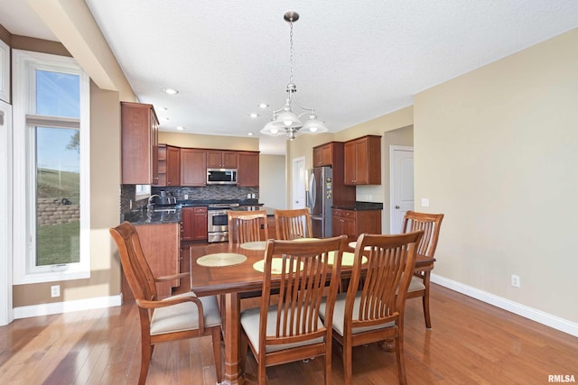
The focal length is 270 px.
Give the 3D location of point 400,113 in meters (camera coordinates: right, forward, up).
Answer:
(1.93, 4.76, 1.38)

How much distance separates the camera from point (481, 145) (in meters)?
3.13

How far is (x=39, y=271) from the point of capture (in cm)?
274

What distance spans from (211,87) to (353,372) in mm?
3630

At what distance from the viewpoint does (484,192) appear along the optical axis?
3.11m

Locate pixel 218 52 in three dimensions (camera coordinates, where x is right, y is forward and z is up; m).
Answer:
(-0.73, 2.83, 1.44)

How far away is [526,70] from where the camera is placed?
2.73 m

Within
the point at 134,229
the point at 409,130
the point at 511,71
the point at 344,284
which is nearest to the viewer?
the point at 134,229

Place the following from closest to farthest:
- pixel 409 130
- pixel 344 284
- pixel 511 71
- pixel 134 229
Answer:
pixel 134 229
pixel 344 284
pixel 511 71
pixel 409 130

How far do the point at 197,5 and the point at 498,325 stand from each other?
3774mm

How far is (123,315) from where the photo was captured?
274 centimetres

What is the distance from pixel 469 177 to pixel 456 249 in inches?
35.8

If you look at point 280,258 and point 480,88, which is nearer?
point 280,258

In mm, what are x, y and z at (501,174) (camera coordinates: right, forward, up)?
(2275, 2939, 193)

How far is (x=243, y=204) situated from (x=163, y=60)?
432 cm

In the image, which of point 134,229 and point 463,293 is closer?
point 134,229

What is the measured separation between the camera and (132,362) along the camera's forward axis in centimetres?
198

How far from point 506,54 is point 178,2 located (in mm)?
3183

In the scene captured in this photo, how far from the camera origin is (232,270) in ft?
5.75

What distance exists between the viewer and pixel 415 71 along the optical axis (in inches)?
128

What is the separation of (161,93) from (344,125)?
370cm

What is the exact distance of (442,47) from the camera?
2705 mm

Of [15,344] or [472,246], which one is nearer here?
[15,344]
